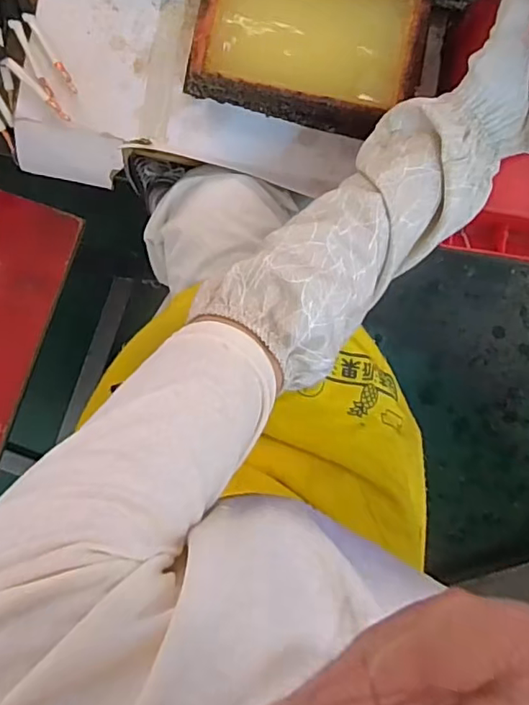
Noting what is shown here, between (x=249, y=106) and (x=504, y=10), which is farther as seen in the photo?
(x=249, y=106)

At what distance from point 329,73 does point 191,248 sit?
0.20 metres

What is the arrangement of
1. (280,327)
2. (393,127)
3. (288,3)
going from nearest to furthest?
(280,327) → (393,127) → (288,3)

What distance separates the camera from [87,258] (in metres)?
1.03

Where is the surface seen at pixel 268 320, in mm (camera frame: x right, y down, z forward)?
(3, -22, 342)

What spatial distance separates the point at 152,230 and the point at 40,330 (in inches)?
7.78

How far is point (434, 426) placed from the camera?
1.42 m

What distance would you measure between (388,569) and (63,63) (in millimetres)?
507

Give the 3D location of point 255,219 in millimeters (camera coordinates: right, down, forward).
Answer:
(-7, -117, 469)

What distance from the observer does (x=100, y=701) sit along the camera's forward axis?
0.680 ft

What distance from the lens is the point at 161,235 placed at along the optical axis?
0.52m

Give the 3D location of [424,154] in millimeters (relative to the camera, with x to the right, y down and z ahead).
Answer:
(114, -141, 374)

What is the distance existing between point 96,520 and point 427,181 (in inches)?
11.54

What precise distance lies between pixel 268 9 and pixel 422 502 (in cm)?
48.9

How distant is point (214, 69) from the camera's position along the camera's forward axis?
0.45 metres

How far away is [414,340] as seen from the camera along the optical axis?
138.5 cm

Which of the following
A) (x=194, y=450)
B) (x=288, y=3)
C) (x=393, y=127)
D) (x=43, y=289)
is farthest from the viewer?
(x=43, y=289)

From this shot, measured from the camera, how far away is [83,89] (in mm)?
506

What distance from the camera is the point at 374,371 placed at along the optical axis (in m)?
0.52

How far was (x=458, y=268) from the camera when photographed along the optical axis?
1319mm

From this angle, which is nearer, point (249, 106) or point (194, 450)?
point (194, 450)

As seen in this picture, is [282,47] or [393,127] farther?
[282,47]

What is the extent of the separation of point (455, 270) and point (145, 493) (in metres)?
1.21
